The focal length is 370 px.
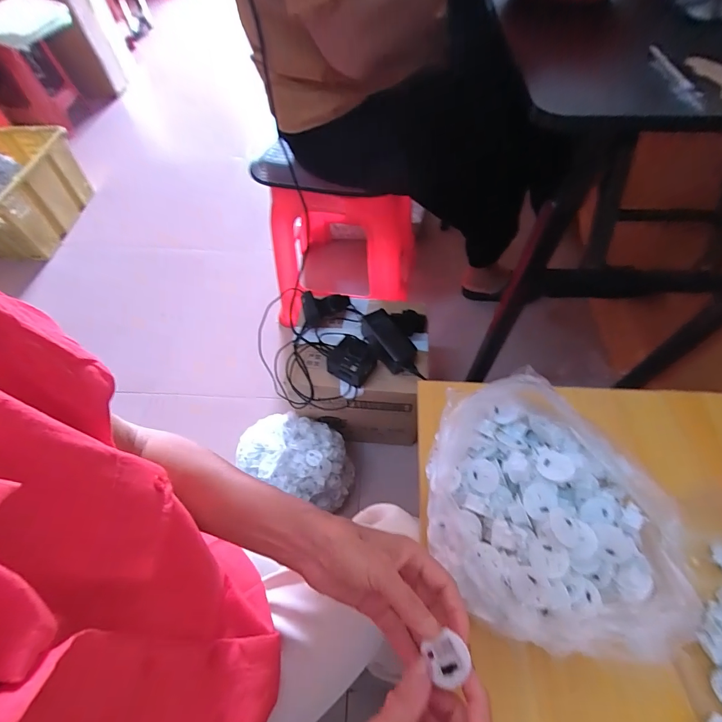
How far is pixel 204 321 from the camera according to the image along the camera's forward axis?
1.526 metres

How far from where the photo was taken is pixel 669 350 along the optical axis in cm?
72.9

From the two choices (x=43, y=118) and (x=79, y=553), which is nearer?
(x=79, y=553)

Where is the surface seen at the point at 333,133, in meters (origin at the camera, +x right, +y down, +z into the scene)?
(-0.055, -0.452, 0.745)

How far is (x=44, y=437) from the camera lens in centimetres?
20.0

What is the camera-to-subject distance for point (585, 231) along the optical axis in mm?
522

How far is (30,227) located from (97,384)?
147.2 cm

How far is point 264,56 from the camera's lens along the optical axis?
57.3 cm

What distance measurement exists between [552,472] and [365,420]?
0.534 metres

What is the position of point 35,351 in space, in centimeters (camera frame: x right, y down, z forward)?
(-19.1, -0.5, 21.9)

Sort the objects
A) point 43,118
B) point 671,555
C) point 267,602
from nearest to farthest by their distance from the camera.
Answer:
point 671,555
point 267,602
point 43,118

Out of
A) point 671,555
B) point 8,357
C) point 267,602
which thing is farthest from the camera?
point 267,602

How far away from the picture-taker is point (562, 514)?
0.346 meters

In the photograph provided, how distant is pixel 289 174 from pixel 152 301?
105.6cm

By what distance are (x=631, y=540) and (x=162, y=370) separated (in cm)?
166.3

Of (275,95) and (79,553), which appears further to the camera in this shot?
(275,95)

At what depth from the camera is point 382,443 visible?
975mm

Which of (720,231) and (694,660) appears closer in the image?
(694,660)

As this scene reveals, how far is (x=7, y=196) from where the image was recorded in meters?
1.236

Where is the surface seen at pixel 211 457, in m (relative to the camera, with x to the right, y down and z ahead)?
(-0.140, 0.090, 0.351)

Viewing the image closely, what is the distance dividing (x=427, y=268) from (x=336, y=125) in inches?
27.06

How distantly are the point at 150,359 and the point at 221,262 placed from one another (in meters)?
0.528

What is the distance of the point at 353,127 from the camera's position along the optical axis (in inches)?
27.18
